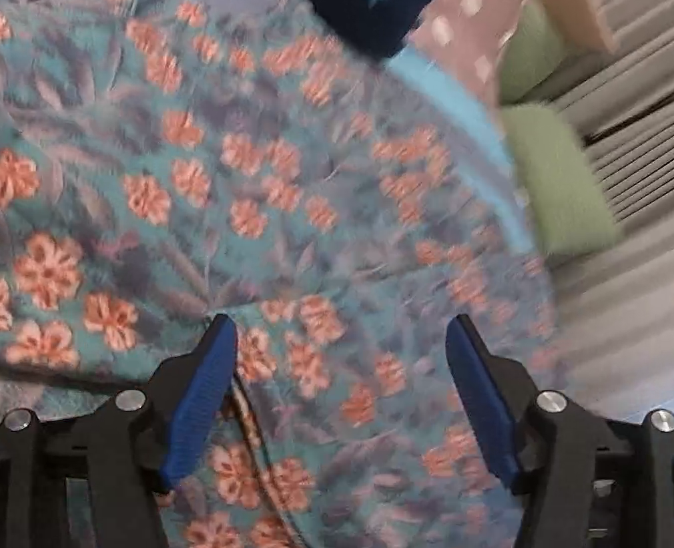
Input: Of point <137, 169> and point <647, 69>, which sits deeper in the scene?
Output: Point <647, 69>
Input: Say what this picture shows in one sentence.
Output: A gripper with blue-padded black fingers is held over a large teal fabric printed with orange flowers.
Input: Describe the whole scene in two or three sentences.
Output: Teal fabric with orange flowers and purplish leaves fills most of the view, with a seam or piped edge running across it. Two black gripper fingers with blue pads reach in from the bottom. Green cushion-like shapes, a pink patterned fabric and pale, pleated material appear blurred towards the upper right.
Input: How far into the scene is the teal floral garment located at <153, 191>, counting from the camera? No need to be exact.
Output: Approx. 13cm
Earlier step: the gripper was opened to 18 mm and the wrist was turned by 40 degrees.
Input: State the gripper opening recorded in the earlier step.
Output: The gripper was opened to 18 mm.
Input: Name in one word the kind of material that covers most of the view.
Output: Fabric
